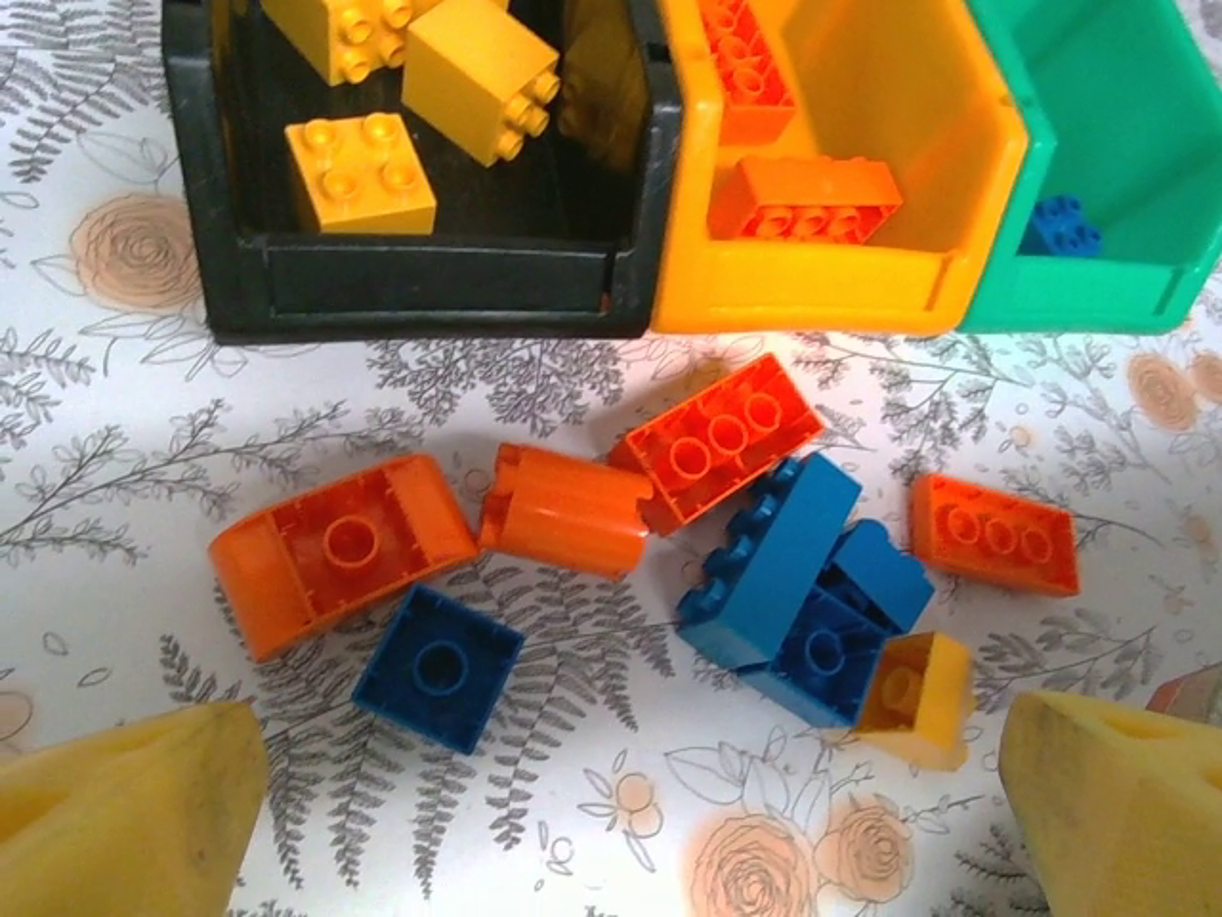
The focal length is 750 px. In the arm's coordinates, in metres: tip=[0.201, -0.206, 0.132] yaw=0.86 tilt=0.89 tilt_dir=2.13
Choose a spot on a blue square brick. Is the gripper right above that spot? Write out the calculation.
Blue square brick: at (440, 665)
Where the gripper would land: (478, 749)
Offset right in the image ≈ -0.014 m
Offset up in the image ≈ 0.019 m
Image right, in the arm's axes = (cos(yaw), sin(yaw)) = (cos(0.86), sin(0.86)) = (0.652, 0.758)
Image up, in the arm's axes = (-sin(yaw), cos(yaw)) = (-0.758, 0.652)
Move = offset right × image right + offset up × image up = -0.014 × (0.652, 0.758) + 0.019 × (-0.758, 0.652) = (-0.024, 0.002) m
Target = tip + move = (0.201, -0.206) + (-0.024, 0.002) = (0.177, -0.204) m
Distance to move = √((-0.024)² + 0.002²) = 0.024 m
Lined up (within 0.02 m)? 0.024 ≥ 0.02, so no
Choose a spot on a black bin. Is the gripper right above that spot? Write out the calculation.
Black bin: at (440, 287)
Where the gripper would land: (478, 749)
Offset right in the image ≈ -0.024 m
Offset up in the image ≈ 0.115 m
Image right, in the arm's axes = (cos(yaw), sin(yaw)) = (cos(0.86), sin(0.86)) = (0.652, 0.758)
Image up, in the arm's axes = (-sin(yaw), cos(yaw)) = (-0.758, 0.652)
Move = offset right × image right + offset up × image up = -0.024 × (0.652, 0.758) + 0.115 × (-0.758, 0.652) = (-0.103, 0.057) m
Target = tip + move = (0.201, -0.206) + (-0.103, 0.057) = (0.098, -0.149) m
Distance to move = √((-0.103)² + 0.057²) = 0.118 m
Lined up (within 0.02 m)? 0.118 ≥ 0.02, so no
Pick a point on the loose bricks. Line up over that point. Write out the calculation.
Loose bricks: at (722, 436)
Where the gripper would land: (478, 749)
Offset right in the image ≈ 0.069 m
Offset up in the image ≈ 0.093 m
Image right, in the arm's axes = (cos(yaw), sin(yaw)) = (cos(0.86), sin(0.86)) = (0.652, 0.758)
Image up, in the arm's axes = (-sin(yaw), cos(yaw)) = (-0.758, 0.652)
Move = offset right × image right + offset up × image up = 0.069 × (0.652, 0.758) + 0.093 × (-0.758, 0.652) = (-0.026, 0.113) m
Target = tip + move = (0.201, -0.206) + (-0.026, 0.113) = (0.175, -0.093) m
Distance to move = √((-0.026)² + 0.113²) = 0.116 m
Lined up before moving (within 0.02 m)? 0.116 ≥ 0.02, so no
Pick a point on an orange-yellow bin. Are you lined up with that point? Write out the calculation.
Orange-yellow bin: at (802, 287)
Where the gripper would land: (478, 749)
Offset right in the image ≈ 0.087 m
Offset up in the image ≈ 0.136 m
Image right, in the arm's axes = (cos(yaw), sin(yaw)) = (cos(0.86), sin(0.86)) = (0.652, 0.758)
Image up, in the arm's axes = (-sin(yaw), cos(yaw)) = (-0.758, 0.652)
Move = offset right × image right + offset up × image up = 0.087 × (0.652, 0.758) + 0.136 × (-0.758, 0.652) = (-0.046, 0.155) m
Target = tip + move = (0.201, -0.206) + (-0.046, 0.155) = (0.155, -0.051) m
Distance to move = √((-0.046)² + 0.155²) = 0.162 m
Lined up (within 0.02 m)? 0.162 ≥ 0.02, so no
